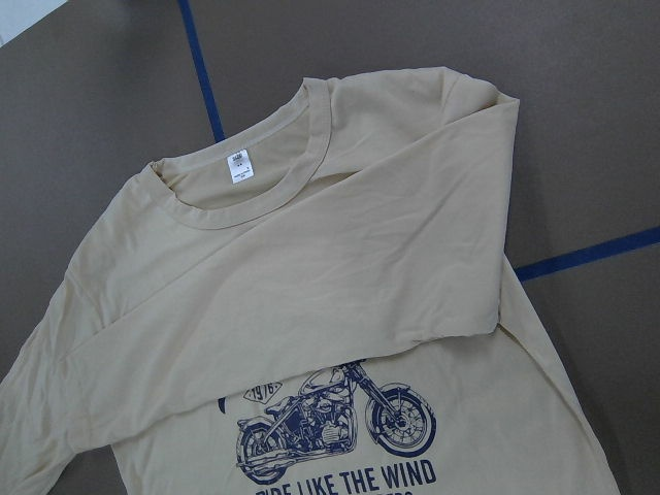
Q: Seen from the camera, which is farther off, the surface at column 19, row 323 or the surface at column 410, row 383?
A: the surface at column 19, row 323
